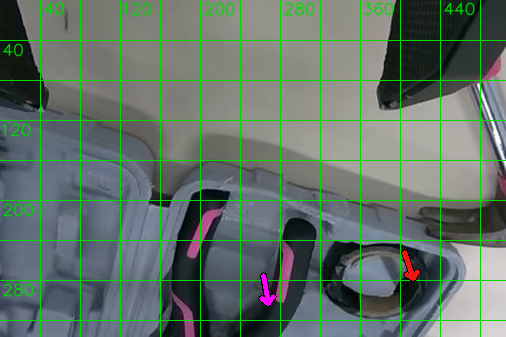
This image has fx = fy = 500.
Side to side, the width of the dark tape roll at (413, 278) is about 4.2 cm.
